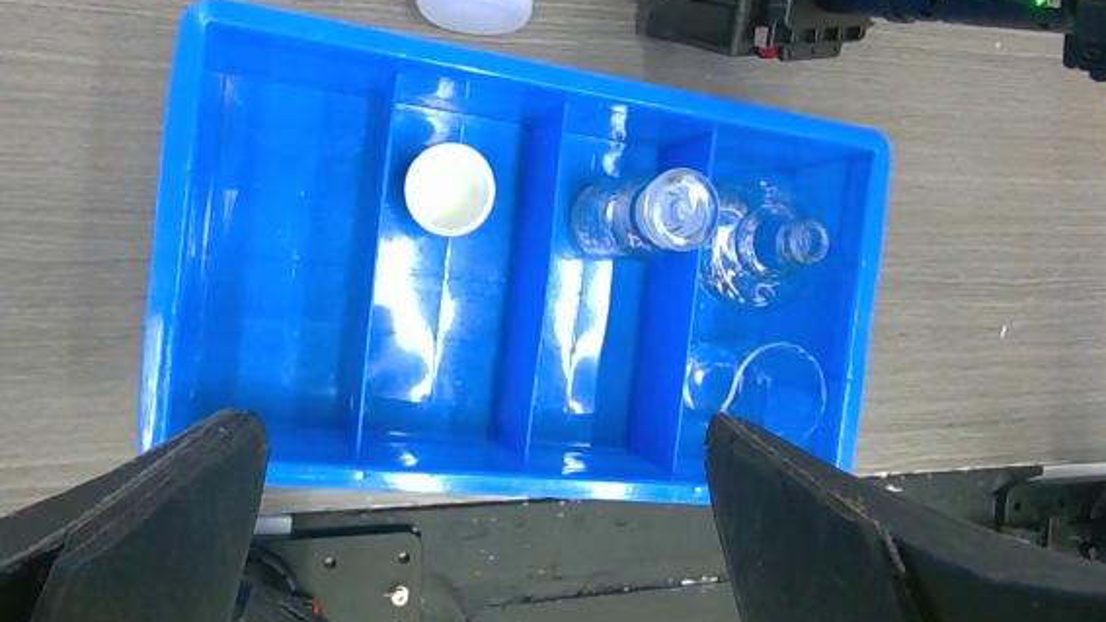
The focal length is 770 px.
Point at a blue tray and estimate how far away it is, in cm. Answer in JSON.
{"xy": [488, 361], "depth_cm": 43.0}
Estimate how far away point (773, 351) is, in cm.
44.4
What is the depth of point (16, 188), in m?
0.367
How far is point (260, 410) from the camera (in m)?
0.401
